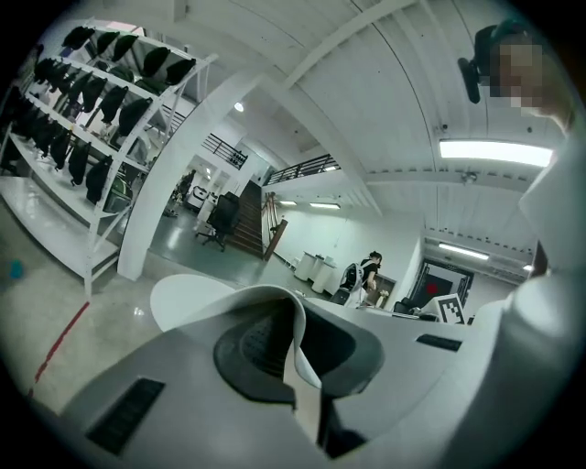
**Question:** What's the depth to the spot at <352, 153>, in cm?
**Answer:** 206.7 centimetres.

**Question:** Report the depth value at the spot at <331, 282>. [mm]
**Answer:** 3450 millimetres.

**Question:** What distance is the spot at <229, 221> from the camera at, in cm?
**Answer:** 288.6 centimetres.

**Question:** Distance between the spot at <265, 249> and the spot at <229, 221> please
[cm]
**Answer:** 150.4 centimetres.

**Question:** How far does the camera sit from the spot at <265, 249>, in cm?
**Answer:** 406.0 centimetres.

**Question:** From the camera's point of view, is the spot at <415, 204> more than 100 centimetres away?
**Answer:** Yes.

